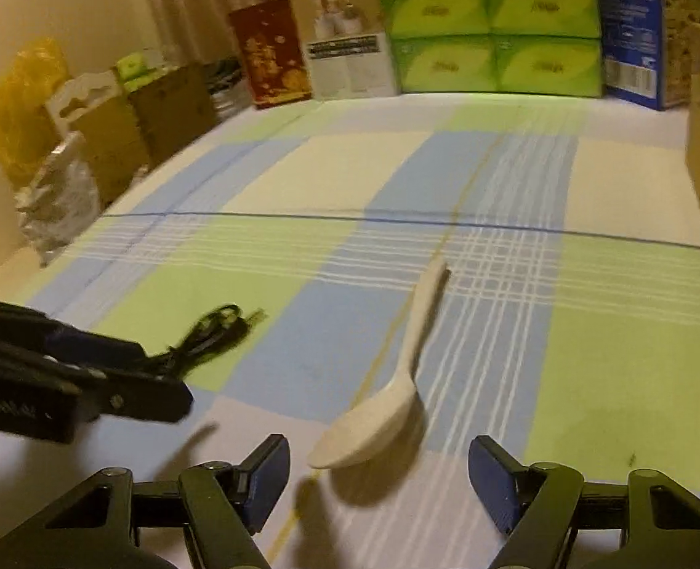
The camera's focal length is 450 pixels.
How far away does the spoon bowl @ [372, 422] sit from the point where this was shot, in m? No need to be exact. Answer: 0.16 m
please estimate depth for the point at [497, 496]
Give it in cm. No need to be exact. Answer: 10 cm
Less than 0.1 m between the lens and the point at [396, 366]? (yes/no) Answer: No
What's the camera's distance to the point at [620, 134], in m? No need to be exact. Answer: 0.36 m
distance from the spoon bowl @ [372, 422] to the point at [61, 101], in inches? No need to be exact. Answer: 59 in
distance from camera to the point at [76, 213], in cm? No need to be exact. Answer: 102 cm
